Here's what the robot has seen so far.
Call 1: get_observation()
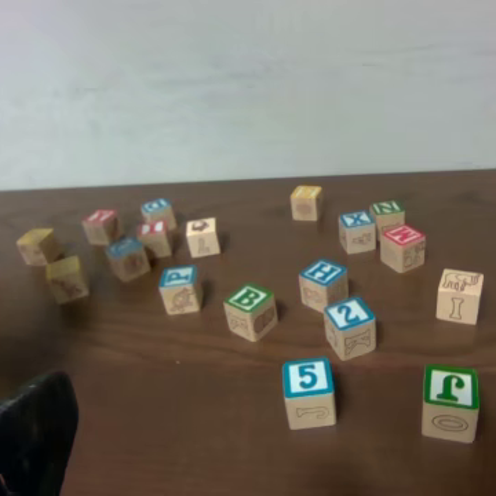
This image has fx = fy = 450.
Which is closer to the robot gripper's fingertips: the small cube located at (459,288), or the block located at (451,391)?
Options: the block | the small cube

the block

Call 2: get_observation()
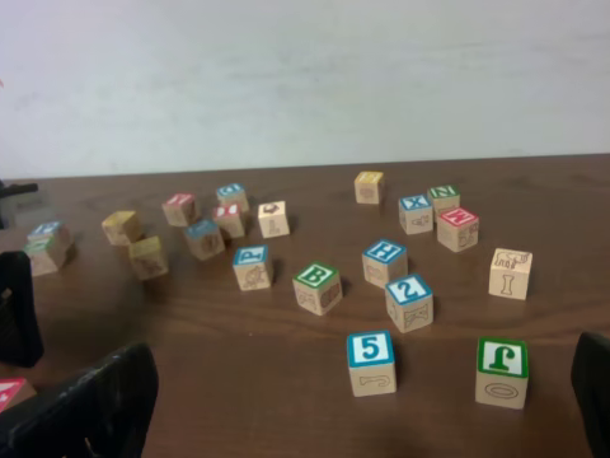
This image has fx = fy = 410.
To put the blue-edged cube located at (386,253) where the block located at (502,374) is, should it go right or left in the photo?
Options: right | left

right

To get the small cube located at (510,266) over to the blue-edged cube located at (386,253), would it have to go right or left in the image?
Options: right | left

left

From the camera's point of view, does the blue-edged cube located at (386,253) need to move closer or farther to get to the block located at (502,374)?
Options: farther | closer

closer

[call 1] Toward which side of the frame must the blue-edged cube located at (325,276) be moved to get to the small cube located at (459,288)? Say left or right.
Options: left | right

right

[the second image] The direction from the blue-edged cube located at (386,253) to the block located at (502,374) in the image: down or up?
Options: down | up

down

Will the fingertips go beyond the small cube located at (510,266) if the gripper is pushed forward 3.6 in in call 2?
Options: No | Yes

No

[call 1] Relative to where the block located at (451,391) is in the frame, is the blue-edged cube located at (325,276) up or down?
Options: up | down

up

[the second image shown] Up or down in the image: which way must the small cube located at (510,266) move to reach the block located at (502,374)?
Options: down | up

down

